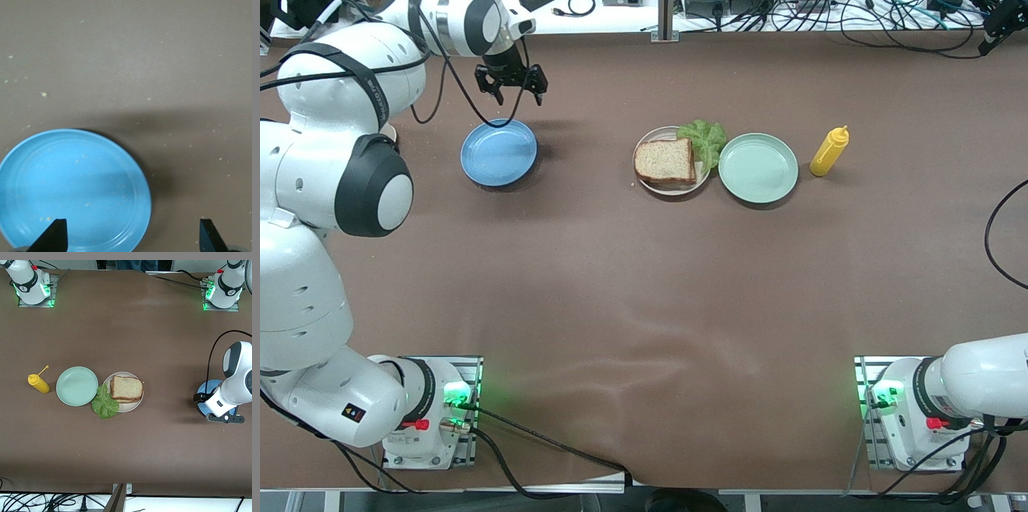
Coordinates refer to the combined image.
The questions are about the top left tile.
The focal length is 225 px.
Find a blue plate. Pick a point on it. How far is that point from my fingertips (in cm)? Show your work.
Where the fingertips would meet: pixel (134, 223), depth ≈ 16.4 cm
Blue plate: pixel (71, 194), depth ≈ 30.1 cm
Forward = object depth - fingertip depth = 30.1 - 16.4 = 13.7 cm
Right of the fingertips ≈ -9.3 cm
Down from the fingertips ≈ 1.3 cm
Total distance = √(forward² + right² + down²) = √(13.7² + (-9.3)² + 1.3²) = 16.6 cm
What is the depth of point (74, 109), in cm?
28.5
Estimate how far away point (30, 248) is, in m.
0.12
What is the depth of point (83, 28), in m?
0.27
